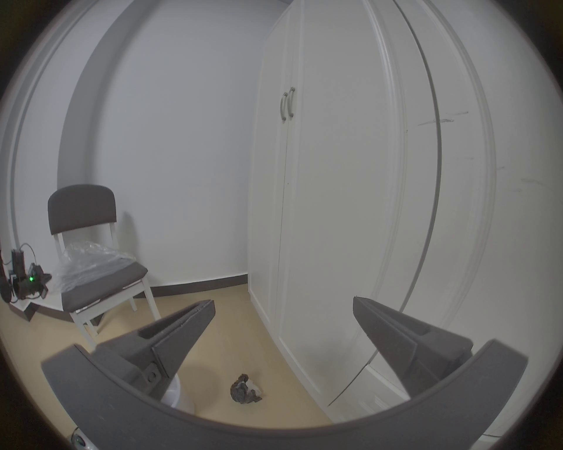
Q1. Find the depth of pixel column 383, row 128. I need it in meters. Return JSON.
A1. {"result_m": 0.190}

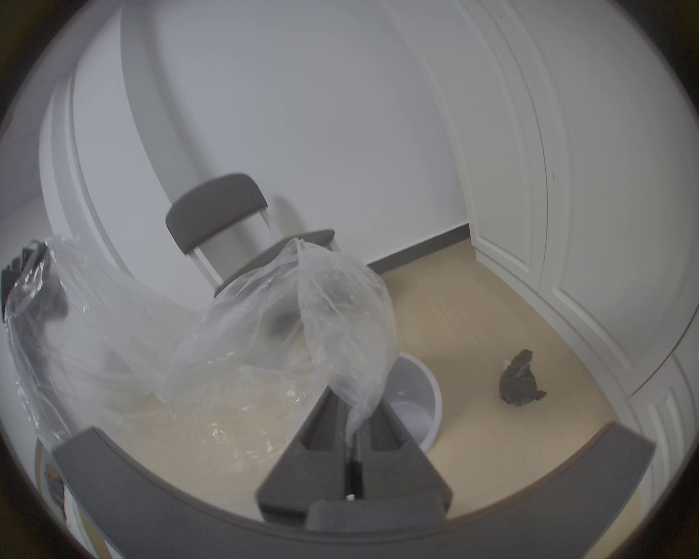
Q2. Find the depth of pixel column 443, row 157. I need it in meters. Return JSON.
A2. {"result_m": 0.743}

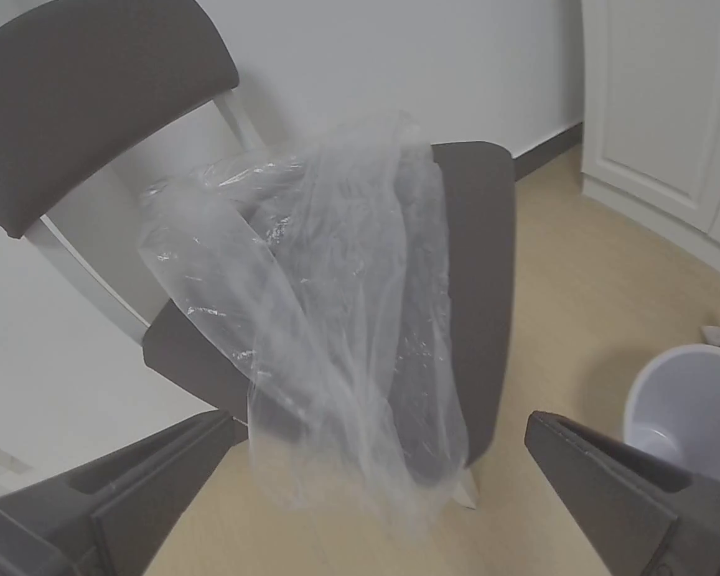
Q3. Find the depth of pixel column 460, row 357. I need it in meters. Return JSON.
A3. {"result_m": 0.197}

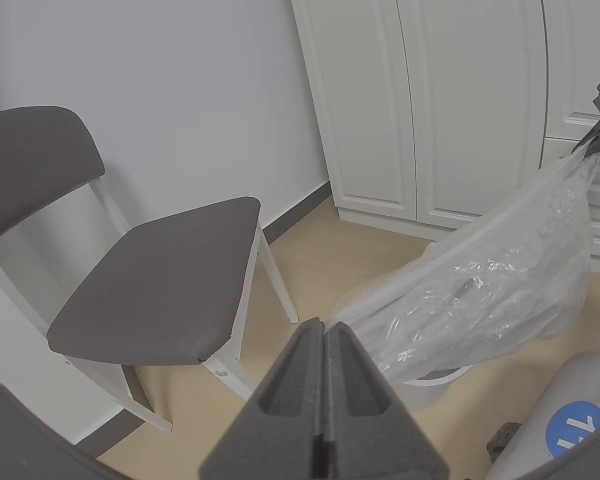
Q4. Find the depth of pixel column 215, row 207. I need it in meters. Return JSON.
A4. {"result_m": 0.519}

